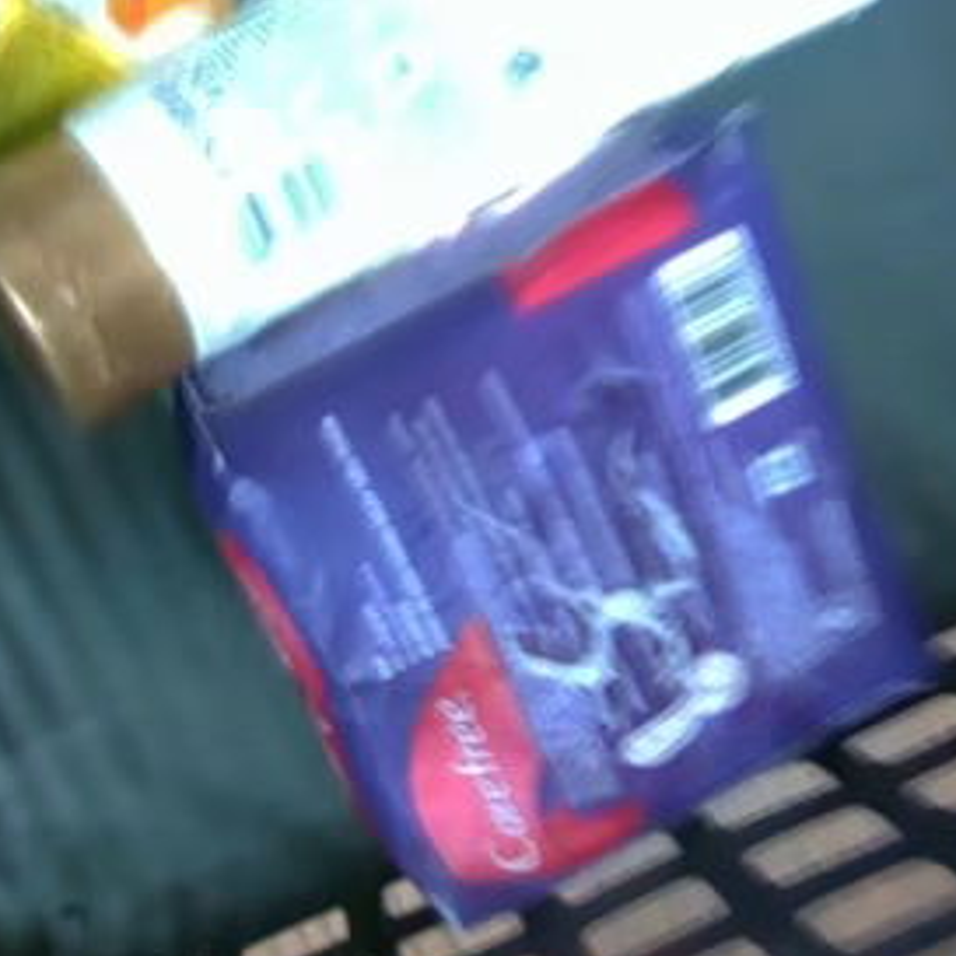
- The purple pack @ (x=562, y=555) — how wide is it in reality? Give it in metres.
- 0.114 m
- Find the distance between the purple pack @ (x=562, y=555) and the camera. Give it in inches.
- 8.4 in
